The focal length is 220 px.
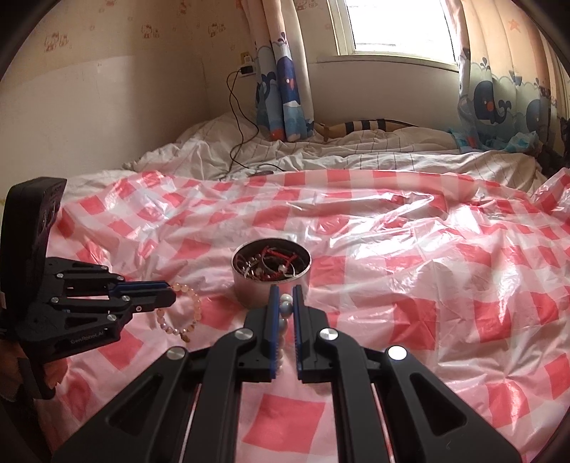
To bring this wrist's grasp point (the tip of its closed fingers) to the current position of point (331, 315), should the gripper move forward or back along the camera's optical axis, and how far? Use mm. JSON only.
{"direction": "forward", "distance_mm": 88}

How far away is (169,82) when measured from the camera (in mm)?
763

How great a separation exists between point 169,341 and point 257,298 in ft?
0.414

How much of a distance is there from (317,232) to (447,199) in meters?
0.329

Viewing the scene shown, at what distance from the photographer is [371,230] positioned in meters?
0.350

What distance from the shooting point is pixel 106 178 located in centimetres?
42.7

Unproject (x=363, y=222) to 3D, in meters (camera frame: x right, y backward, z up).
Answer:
(0.138, -0.372, 0.029)

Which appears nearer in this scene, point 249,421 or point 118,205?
point 249,421

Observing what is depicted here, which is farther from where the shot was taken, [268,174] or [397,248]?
[268,174]

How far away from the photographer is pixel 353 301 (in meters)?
0.226

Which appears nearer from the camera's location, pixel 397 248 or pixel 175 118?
pixel 397 248

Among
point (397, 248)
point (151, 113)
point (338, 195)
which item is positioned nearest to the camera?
point (397, 248)

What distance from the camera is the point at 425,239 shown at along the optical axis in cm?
30.7

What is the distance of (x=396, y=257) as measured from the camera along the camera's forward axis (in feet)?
0.928

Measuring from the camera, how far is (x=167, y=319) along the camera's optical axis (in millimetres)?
246

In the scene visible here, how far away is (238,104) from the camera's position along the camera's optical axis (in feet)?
2.965

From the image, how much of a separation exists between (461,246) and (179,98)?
4.061 feet

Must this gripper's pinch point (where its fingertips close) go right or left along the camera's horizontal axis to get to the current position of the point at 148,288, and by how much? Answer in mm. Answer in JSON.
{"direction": "left", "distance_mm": 120}

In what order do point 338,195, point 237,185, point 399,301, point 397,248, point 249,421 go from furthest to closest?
1. point 237,185
2. point 338,195
3. point 397,248
4. point 399,301
5. point 249,421

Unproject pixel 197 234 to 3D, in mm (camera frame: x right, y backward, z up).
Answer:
(-158, -370, 8)

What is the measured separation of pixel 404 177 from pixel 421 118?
648mm

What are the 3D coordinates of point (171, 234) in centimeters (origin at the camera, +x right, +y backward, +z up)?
(-22.6, -39.0, 0.9)

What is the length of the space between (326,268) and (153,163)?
0.648 meters

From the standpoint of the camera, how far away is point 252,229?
0.381 metres

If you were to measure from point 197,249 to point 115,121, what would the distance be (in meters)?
0.754

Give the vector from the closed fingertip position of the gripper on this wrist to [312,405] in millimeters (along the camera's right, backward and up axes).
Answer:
(22, -14, -102)

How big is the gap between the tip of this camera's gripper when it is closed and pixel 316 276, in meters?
0.168
